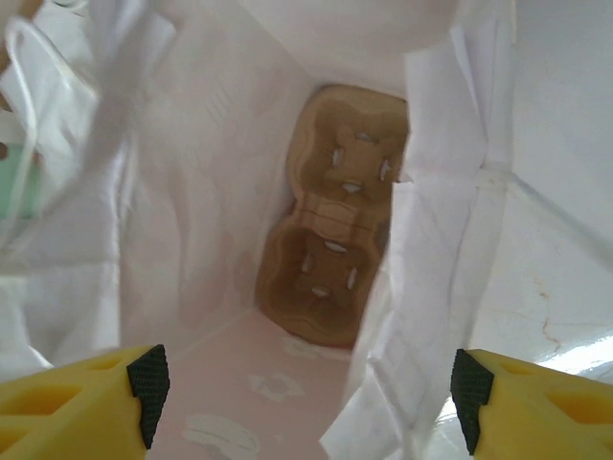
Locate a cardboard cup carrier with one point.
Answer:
[330,255]

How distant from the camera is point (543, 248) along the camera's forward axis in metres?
0.296

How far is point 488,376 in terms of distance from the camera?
8.0 cm

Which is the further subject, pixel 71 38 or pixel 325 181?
pixel 71 38

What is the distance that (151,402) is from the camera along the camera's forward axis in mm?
93

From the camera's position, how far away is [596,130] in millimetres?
279

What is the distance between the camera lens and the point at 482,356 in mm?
87

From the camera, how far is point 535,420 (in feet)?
0.214

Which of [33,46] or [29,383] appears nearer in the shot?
[29,383]

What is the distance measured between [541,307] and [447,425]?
0.433 ft

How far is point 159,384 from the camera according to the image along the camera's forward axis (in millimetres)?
97

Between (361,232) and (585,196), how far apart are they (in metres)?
0.184

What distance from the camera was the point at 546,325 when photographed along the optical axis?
297mm

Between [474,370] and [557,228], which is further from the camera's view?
[557,228]

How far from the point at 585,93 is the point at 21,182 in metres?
0.623

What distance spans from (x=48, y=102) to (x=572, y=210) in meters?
0.593

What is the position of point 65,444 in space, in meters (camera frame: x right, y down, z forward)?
(-0.039, 0.035, 0.061)

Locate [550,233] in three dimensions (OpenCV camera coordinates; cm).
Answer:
(19.3, 0.3, 29.4)
